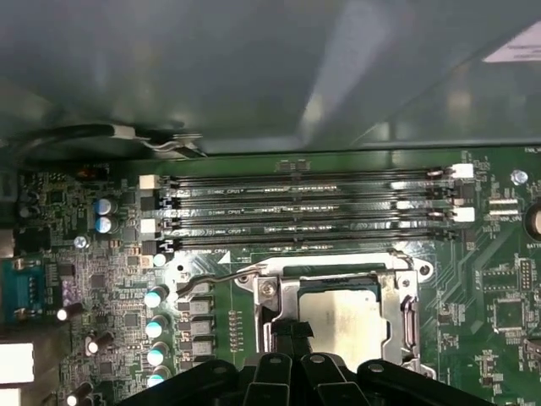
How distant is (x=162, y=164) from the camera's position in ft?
0.57

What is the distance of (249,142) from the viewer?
0.16 meters

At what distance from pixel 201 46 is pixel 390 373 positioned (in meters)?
0.11

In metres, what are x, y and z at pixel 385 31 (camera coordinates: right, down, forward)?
(0.021, -0.032, 0.061)

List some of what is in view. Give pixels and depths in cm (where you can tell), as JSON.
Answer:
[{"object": "wire latch lever", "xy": [203, 278]}, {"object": "cpu", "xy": [343, 317], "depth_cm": 16.7}]

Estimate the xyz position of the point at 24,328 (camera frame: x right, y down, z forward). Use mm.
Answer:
(-118, 58, 158)

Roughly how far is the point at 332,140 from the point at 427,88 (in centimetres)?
6.9

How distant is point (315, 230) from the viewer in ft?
0.57

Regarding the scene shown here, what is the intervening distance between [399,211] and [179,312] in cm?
12.6

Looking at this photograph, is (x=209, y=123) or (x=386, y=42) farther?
(x=209, y=123)

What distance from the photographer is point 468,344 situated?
6.95 inches

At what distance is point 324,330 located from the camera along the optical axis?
167 millimetres

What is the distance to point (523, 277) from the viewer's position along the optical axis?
0.18 metres

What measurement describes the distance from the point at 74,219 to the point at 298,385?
138 millimetres

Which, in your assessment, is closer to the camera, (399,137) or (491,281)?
(399,137)

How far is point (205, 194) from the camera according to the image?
0.565ft

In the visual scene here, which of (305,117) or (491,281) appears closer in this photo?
(305,117)

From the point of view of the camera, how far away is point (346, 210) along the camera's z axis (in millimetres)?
173
